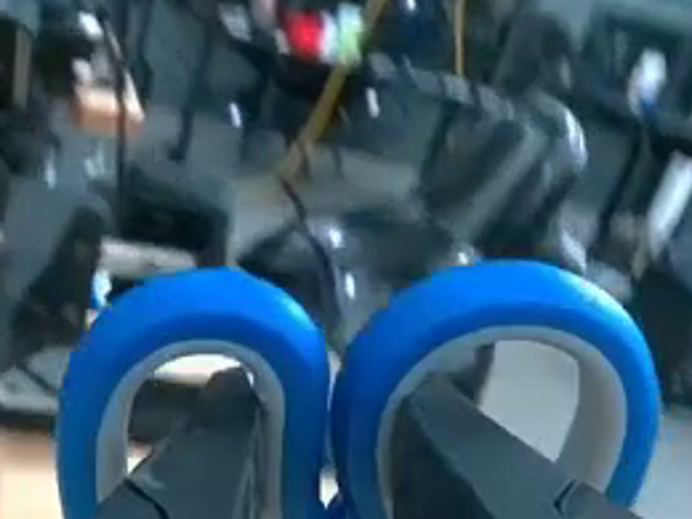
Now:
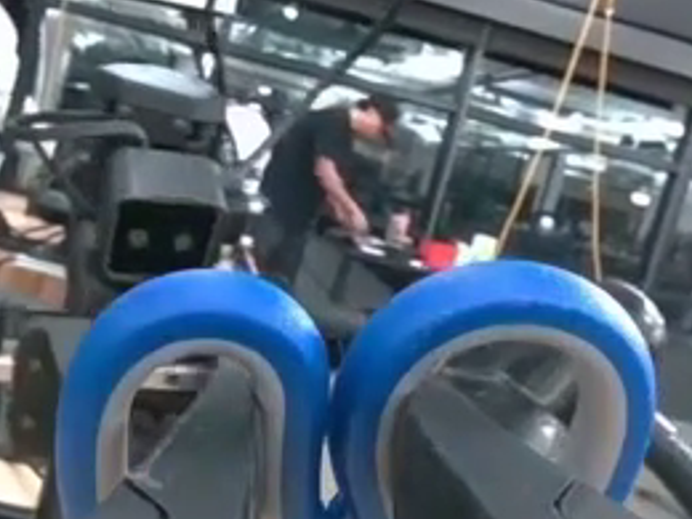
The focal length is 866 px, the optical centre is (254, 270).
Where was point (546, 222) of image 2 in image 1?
[411, 2]
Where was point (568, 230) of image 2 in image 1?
[432, 11]
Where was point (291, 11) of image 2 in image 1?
out of view
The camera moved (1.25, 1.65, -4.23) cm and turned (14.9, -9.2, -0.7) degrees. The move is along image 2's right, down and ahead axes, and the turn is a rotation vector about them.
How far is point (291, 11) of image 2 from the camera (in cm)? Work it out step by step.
Match in image 1: out of view, so can't triangulate
Estimated depth ≈ 475.9 cm
